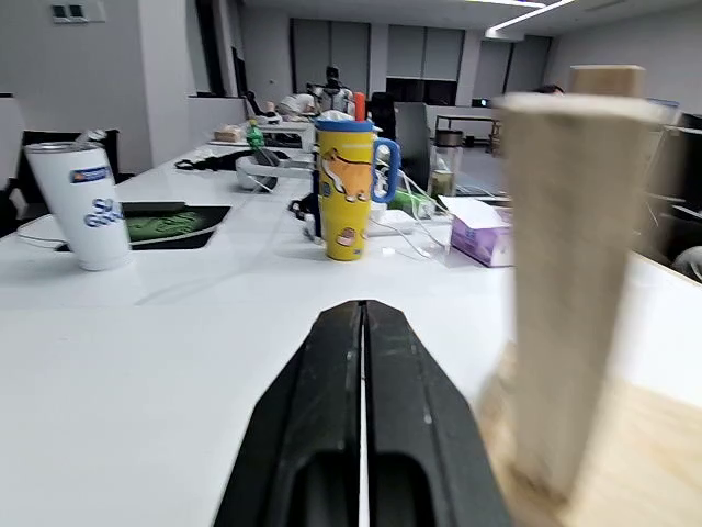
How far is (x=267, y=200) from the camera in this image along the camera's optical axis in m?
0.86

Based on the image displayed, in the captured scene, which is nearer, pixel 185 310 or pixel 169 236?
pixel 185 310

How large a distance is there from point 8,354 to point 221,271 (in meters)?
0.24

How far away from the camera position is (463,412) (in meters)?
0.06

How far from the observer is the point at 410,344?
72 mm

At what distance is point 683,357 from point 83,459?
0.55 metres

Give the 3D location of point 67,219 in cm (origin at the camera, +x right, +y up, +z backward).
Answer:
(-38.4, 9.1, -43.9)

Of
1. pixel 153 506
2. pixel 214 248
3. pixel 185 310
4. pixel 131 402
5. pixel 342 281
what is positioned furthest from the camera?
pixel 214 248

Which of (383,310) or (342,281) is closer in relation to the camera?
(383,310)

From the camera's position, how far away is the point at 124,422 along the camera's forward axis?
257 mm

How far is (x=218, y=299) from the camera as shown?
42.6cm

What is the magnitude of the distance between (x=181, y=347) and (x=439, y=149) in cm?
66.3

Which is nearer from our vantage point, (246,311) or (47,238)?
(246,311)

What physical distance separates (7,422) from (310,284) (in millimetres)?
318

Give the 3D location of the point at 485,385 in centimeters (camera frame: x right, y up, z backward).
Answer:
(11.5, -8.9, -30.1)

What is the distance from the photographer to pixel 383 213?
0.69 meters

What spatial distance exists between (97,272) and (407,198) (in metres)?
0.58

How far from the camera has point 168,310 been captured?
0.40 metres

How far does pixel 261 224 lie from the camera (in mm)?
699

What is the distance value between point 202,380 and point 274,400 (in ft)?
0.89

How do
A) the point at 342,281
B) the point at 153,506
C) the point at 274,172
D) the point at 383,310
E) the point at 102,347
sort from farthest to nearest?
the point at 274,172 > the point at 342,281 > the point at 102,347 > the point at 153,506 > the point at 383,310

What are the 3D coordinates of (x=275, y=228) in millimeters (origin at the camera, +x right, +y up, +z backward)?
(-168, 119, -674)

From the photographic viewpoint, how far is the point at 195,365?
1.037 ft
